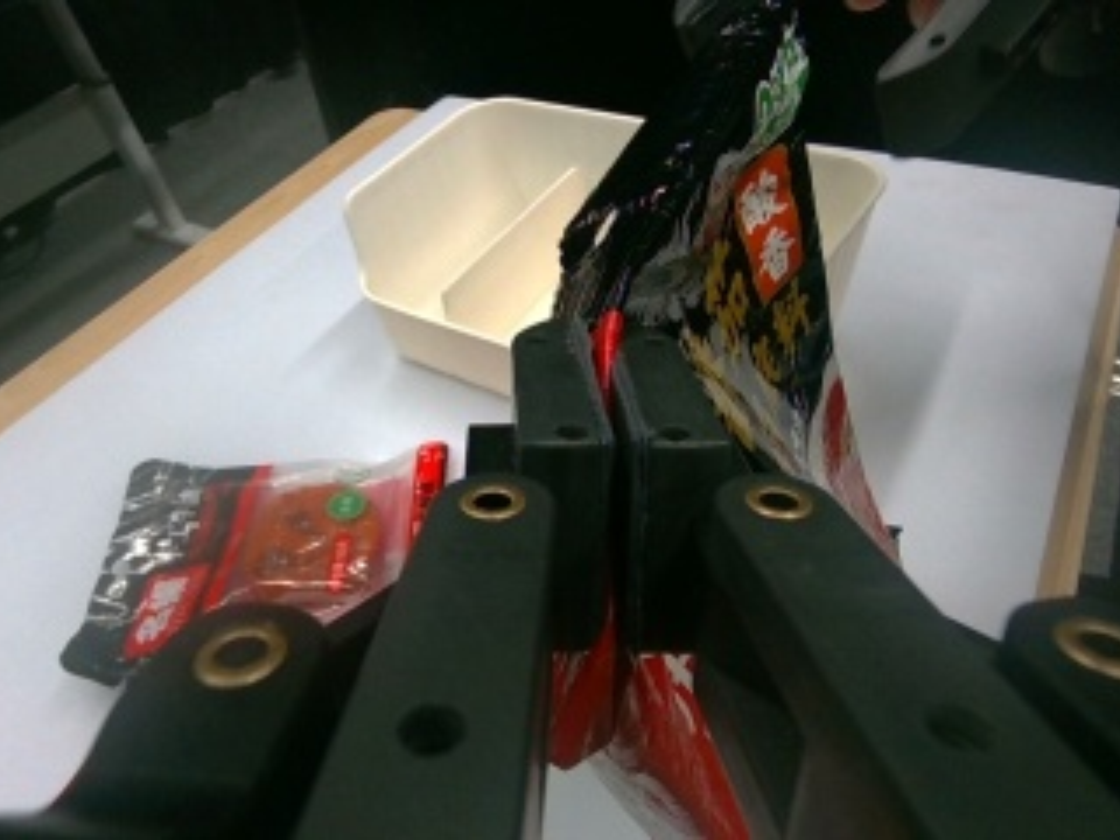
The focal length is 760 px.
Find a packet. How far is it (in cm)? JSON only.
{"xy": [288, 533], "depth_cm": 32.7}
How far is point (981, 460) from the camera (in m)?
0.33
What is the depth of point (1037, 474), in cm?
32.2
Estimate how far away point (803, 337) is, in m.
0.17
